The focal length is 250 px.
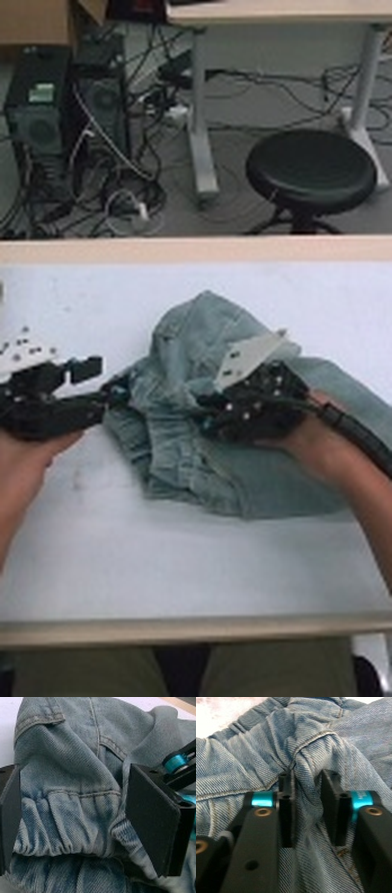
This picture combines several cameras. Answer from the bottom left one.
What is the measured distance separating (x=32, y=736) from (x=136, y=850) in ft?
0.337

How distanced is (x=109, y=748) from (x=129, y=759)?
0.061 feet

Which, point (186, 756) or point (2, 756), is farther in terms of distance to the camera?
point (2, 756)

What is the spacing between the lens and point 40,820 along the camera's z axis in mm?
151

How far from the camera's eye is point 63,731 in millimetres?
174

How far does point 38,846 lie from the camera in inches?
5.41

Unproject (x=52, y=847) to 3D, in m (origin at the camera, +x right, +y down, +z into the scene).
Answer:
(-0.026, 0.030, 0.140)

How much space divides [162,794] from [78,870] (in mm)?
93

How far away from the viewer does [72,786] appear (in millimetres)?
170

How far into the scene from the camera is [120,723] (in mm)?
223

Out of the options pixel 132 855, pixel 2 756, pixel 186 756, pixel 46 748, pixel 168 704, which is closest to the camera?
pixel 132 855

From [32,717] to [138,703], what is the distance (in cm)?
33.0

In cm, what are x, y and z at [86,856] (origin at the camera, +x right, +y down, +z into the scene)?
(-0.8, 4.0, 16.4)

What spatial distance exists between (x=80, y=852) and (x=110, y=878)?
0.089ft

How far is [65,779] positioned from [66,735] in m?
0.032

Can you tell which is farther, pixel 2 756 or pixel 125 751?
pixel 2 756

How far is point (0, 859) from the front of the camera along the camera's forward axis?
0.251 ft

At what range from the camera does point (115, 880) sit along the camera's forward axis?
0.163 m

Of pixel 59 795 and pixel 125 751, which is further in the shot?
pixel 125 751

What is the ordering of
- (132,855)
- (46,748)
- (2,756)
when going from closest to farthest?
(132,855) < (46,748) < (2,756)

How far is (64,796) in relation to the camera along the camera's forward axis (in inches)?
6.47

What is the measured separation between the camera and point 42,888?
139 millimetres

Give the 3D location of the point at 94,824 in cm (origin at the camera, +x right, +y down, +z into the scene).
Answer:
(-0.3, 1.9, 16.1)
